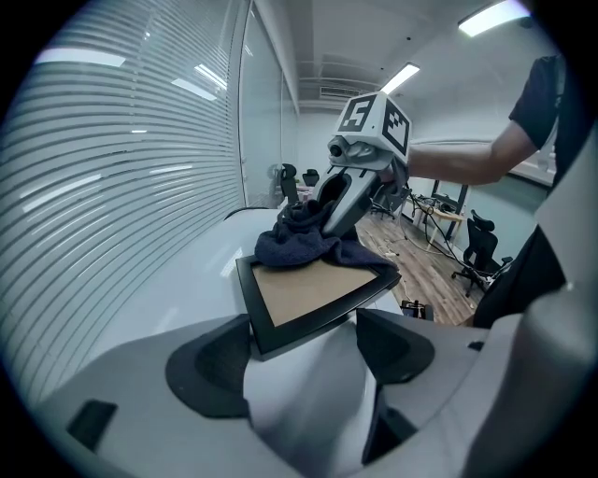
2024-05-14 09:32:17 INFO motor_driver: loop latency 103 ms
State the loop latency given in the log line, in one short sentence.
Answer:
The loop latency is 103 ms.
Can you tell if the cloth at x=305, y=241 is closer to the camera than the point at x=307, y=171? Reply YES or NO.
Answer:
YES.
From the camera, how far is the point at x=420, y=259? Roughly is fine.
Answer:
Around 1.7 metres.
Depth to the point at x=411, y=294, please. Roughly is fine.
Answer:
Around 1.2 metres.
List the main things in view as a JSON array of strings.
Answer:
["window blinds", "picture frame", "dark blue cloth", "gripper with square markers", "person's arm", "office chair", "ceiling lights", "white table", "wood floor"]
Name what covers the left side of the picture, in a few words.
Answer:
window blinds
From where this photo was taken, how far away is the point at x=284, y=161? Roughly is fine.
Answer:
Around 1.6 metres.
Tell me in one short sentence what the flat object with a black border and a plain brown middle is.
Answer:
It is a picture frame.
